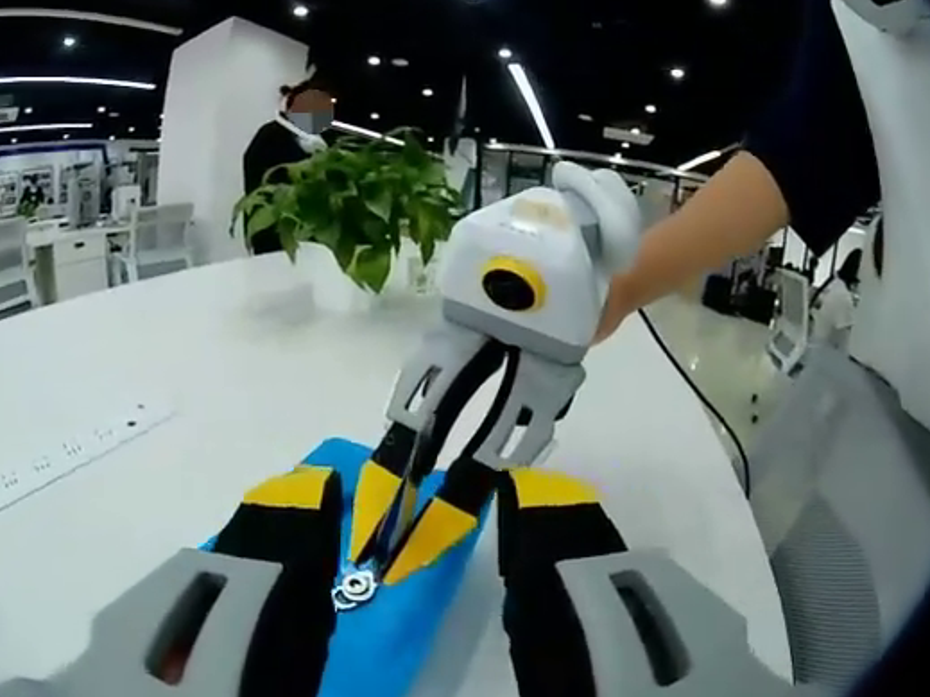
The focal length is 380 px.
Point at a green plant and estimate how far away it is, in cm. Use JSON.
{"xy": [366, 192], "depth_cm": 55.6}
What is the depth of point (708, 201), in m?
0.20
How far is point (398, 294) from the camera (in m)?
0.84
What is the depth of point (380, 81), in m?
4.46
